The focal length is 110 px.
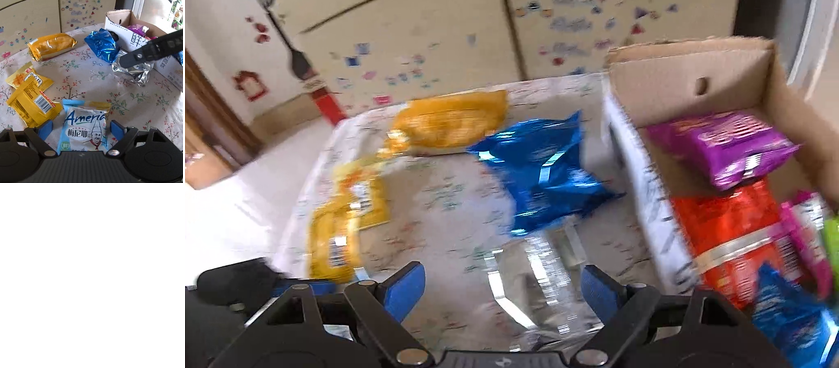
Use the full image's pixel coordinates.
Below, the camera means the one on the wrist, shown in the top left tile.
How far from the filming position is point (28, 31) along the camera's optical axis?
240mm

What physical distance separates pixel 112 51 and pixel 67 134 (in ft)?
0.606

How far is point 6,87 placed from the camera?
0.181 meters

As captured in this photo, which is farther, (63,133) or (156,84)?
(156,84)

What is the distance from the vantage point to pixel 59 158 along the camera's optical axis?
0.172ft

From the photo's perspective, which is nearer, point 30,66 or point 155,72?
point 30,66

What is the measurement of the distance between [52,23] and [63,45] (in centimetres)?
12.0

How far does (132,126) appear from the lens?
164mm

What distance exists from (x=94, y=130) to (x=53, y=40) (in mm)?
211

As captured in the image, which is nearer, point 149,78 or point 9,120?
point 9,120

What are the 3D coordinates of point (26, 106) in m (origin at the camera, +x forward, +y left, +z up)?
(0.140, 0.097, -0.022)

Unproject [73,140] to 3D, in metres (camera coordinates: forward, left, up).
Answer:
(0.126, 0.022, -0.062)

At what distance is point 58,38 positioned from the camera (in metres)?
0.228

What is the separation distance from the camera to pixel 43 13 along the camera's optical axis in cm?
22.9

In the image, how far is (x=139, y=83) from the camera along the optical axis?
8.16 inches

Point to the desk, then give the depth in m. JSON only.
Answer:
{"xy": [83, 79], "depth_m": 0.208}

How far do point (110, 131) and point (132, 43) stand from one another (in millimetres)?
222

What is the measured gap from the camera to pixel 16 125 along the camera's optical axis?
14.1 centimetres

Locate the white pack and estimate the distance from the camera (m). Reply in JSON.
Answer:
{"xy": [84, 129], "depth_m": 0.135}
